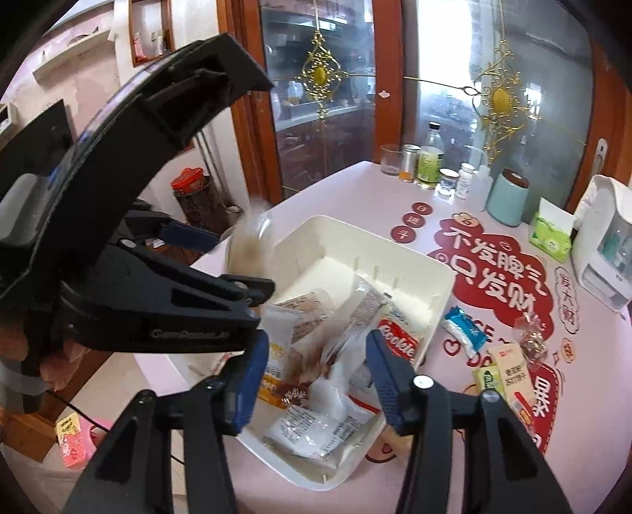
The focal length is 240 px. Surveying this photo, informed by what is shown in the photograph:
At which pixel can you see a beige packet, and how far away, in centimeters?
[513,367], 24.8 centimeters

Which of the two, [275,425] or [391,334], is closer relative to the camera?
[275,425]

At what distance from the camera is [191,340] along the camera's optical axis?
0.082 m

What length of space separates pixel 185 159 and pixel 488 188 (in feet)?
5.227

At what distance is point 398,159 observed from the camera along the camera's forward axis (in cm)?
64.6

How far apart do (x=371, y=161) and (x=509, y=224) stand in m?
0.537

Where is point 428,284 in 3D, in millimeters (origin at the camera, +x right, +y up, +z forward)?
(165, -19, 332)

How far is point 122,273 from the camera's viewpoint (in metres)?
0.061

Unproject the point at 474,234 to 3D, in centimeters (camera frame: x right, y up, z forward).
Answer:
(37.5, 9.0, 48.2)

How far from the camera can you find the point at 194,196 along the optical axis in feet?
3.860

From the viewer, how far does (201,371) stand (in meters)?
0.287

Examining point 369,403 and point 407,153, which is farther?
point 407,153

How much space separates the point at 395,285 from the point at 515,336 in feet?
0.788

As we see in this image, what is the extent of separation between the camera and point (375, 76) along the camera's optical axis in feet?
1.805

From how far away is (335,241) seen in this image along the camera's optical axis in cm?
40.8

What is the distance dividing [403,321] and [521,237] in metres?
0.500

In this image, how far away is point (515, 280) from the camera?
1.230 feet

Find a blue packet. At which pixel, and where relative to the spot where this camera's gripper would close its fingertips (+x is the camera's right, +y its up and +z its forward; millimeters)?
(462, 328), offset (212, -46, 173)

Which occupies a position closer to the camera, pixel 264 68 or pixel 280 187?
pixel 264 68

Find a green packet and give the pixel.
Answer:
(490, 381)
